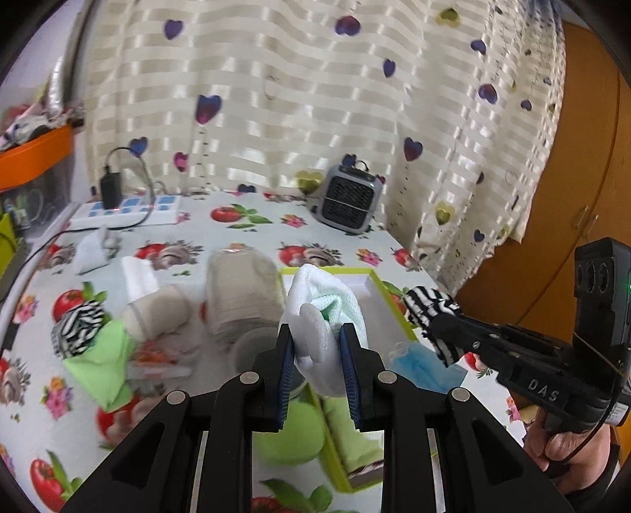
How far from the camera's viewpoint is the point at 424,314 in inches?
6.47

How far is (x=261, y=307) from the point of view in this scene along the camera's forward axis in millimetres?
224

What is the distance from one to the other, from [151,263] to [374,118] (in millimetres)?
566

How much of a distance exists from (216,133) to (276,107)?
0.136 meters

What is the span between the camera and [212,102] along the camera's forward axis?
38.1 cm

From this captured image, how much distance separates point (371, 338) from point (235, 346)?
0.618 feet

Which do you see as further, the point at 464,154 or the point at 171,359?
the point at 464,154

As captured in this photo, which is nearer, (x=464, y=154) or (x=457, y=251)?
(x=464, y=154)

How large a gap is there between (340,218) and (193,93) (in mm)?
412

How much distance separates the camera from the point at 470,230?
0.808 metres

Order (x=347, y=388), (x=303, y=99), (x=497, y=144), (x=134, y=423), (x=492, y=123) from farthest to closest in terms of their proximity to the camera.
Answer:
1. (x=497, y=144)
2. (x=492, y=123)
3. (x=303, y=99)
4. (x=134, y=423)
5. (x=347, y=388)

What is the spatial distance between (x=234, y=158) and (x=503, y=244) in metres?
1.010

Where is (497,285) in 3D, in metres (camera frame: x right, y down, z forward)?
(0.765, 0.112, 0.811)

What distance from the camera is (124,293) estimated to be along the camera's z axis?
25.2 centimetres

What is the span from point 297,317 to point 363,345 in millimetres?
35

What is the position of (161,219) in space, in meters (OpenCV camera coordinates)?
(-0.287, -0.073, 0.387)

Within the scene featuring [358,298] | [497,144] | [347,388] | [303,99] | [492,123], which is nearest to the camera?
[347,388]

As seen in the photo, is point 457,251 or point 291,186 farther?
point 457,251

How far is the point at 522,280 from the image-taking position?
713 millimetres

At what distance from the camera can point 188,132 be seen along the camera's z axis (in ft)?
1.360

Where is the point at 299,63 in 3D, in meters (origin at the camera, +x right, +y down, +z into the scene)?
(-0.033, -0.418, 0.405)

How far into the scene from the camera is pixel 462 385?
0.872 ft

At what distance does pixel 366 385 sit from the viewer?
72 millimetres
